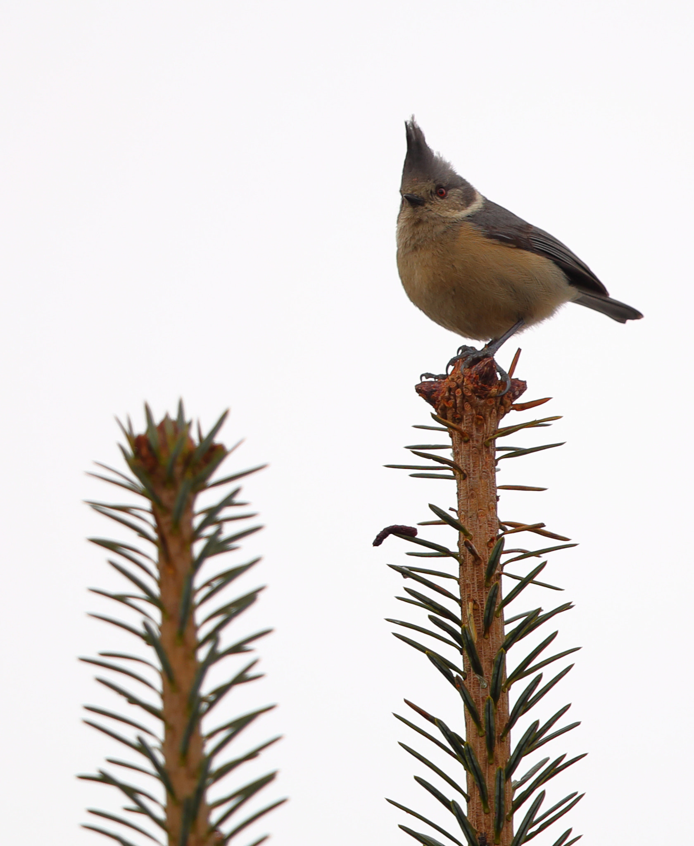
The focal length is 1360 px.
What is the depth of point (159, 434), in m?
0.249
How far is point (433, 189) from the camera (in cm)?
53.0
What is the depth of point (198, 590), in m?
0.250
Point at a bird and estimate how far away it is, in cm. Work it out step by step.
Pixel: (481, 258)
Edge pixels: (400, 194), (623, 322)
Span in pixels = √((623 - 400)² + (322 - 194)²) = 257 px
Physical span ≈ 9.8 cm
Depth = focal length · physical span / span in pixels = 1360 · 9.8 / 257 = 51.9 cm
